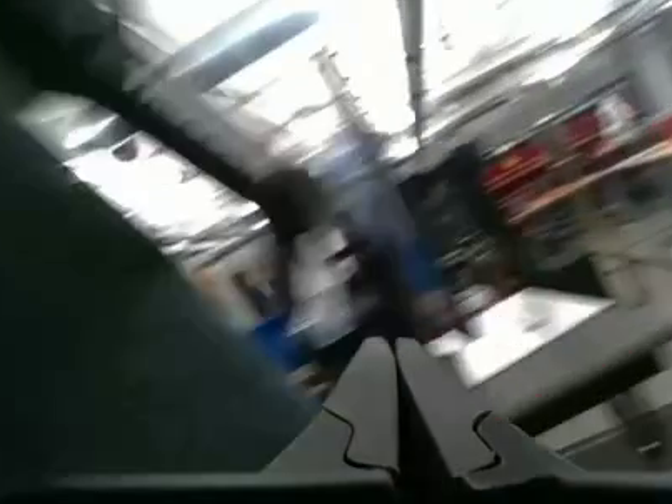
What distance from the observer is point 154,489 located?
3.4cm

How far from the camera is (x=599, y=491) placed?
1.49 inches

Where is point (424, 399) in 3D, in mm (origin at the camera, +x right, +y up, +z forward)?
(13, -22, 78)

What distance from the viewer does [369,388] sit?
0.08 m

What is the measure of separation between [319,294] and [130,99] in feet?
0.51

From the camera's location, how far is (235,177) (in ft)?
1.06

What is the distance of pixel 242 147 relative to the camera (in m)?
0.32

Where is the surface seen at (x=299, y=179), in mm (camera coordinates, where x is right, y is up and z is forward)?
(-23, 45, 342)

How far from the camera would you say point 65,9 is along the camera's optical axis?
24.3cm

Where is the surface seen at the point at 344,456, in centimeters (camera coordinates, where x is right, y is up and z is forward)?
(0.1, -2.3, 6.0)

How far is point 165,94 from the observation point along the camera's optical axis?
0.29 m

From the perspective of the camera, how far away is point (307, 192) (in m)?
0.35

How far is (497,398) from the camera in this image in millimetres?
796
